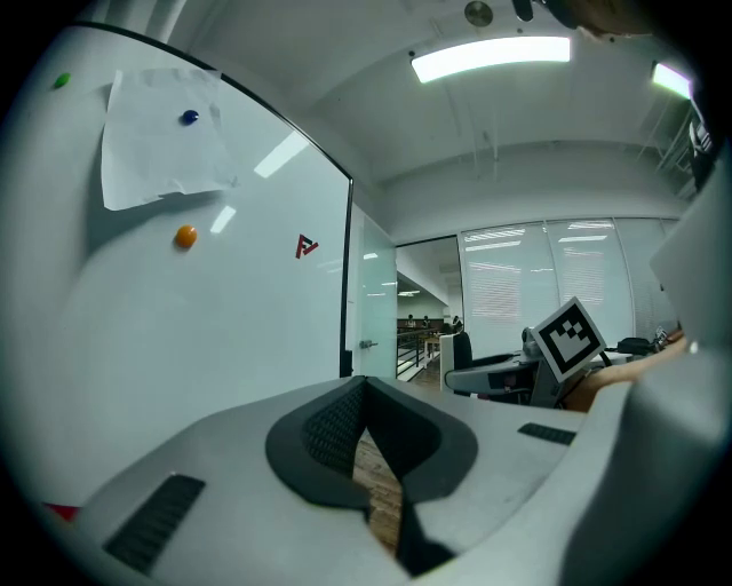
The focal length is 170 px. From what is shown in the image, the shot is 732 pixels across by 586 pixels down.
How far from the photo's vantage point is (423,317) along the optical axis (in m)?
3.12

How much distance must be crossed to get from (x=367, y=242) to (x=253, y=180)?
182.1cm

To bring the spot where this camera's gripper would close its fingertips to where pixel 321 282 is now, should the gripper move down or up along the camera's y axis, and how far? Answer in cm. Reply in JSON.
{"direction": "up", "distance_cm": 8.0}

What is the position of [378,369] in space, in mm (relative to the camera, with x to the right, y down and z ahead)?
(146, 926, 2005)

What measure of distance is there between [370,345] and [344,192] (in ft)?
5.19

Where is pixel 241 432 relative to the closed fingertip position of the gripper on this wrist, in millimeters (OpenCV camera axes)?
(-54, -1, -64)

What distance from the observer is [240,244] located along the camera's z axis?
251mm

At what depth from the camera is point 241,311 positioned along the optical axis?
0.25m

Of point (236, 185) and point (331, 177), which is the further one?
point (331, 177)

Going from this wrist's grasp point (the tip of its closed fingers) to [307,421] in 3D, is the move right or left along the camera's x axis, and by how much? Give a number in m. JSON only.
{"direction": "left", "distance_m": 0.032}

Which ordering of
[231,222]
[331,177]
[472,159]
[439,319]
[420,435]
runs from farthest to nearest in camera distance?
[439,319]
[472,159]
[331,177]
[231,222]
[420,435]

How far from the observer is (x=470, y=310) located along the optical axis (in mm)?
2005

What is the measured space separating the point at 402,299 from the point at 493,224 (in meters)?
2.04

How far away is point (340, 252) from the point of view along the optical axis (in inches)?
18.93

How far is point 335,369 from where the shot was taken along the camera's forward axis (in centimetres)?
43.3

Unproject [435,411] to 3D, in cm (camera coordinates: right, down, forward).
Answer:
(3.0, 5.2, 6.4)

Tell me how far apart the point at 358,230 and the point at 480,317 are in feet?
6.00

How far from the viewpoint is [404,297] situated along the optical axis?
3.34m

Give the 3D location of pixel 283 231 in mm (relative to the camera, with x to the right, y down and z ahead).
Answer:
(-170, -126, 324)

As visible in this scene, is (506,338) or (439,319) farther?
(439,319)

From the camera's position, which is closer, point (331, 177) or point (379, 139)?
point (331, 177)

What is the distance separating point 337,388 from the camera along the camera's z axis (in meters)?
0.09

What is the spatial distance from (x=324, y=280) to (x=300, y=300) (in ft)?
0.29

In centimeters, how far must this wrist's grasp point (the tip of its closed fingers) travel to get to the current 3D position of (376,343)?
199.0

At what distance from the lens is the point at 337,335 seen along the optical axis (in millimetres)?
451

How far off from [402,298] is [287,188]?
317.6 cm

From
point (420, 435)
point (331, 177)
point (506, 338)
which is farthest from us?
point (506, 338)
